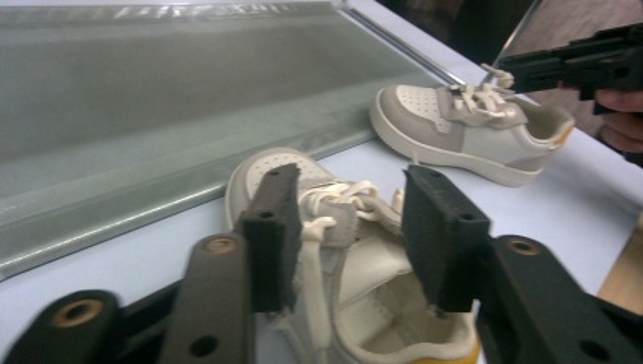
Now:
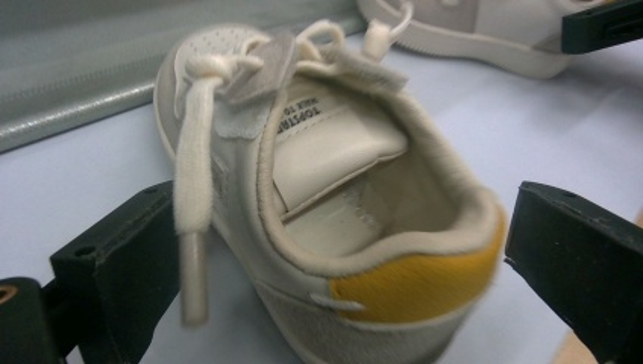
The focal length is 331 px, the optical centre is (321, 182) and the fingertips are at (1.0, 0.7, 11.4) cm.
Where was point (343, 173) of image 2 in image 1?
[375, 282]
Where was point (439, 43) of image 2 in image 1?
[434, 156]
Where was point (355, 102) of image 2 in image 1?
[382, 232]
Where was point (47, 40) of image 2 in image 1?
[136, 144]
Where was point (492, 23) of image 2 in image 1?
[474, 147]
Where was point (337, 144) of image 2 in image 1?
[371, 262]
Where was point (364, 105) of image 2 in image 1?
[388, 235]
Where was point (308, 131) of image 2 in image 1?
[351, 252]
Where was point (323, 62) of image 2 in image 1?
[365, 211]
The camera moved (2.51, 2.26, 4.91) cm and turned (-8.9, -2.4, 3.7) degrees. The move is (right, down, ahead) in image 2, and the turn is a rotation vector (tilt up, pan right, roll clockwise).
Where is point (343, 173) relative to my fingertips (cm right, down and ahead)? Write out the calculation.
Same point in image 1: (375, 282)
Lens distortion: small
Corrected for the turn = (375, 282) rotated by (8.9, 2.4, -3.7) degrees = (392, 225)
Disparity in y = 225 − 173 = 52 px
Pixels from centre = 225 − 182 = 43 px
Depth = (focal length × move down − pixels from centre × move ahead) / disparity = (331 × 2.26 − 43 × 4.91) / 52 = (748.06 − 211.13) / 52 = 536.93 / 52 = 10.3 cm
Right of the camera = (x − centre x) × depth / focal length = (343 − 321) × 10.3 / 331 = 0.7 cm
Down from the camera = (y − centre y) × depth / focal length = (173 − 182) × 10.3 / 331 = -0.3 cm
Offset = (right, down, depth) − fingertips = (0.7, -0.3, 10.3) − (1.0, 0.7, 11.4) = (-0.3, -1.0, -1.1) cm
Would the fingertips close on that exact spot? maybe
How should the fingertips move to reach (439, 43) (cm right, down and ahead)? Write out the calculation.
Same point in image 1: (434, 156)
Lens distortion: small
Corrected for the turn = (434, 156) rotated by (8.9, 2.4, -3.7) degrees = (449, 94)
Disparity in y = 94 − 43 = 51 px
Pixels from centre = 94 − 182 = -88 px
Depth = (focal length × move down − pixels from centre × move ahead) / disparity = (331 × 2.26 − (-88) × 4.91) / 51 = (748.06 − (-432.08)) / 51 = 1180.14 / 51 = 23.1 cm
Right of the camera = (x − centre x) × depth / focal length = (439 − 321) × 23.1 / 331 = 8.2 cm
Down from the camera = (y − centre y) × depth / focal length = (43 − 182) × 23.1 / 331 = -9.7 cm
Offset = (right, down, depth) − fingertips = (8.2, -9.7, 23.1) − (1.0, 0.7, 11.4) = (7.2, -10.4, 11.7) cm
Would the fingertips close on that exact spot? no
